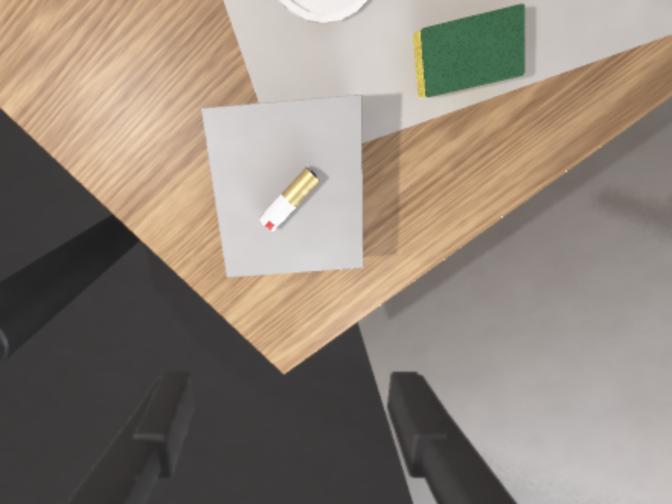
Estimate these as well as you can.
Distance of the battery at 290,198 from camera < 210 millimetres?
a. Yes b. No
b
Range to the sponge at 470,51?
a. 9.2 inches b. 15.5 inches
b
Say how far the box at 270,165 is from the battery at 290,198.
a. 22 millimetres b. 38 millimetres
b
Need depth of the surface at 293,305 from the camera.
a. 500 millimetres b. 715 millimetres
a
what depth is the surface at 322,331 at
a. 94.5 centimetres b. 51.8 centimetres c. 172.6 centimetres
b
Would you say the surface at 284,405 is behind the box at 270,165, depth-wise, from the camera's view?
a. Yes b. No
a
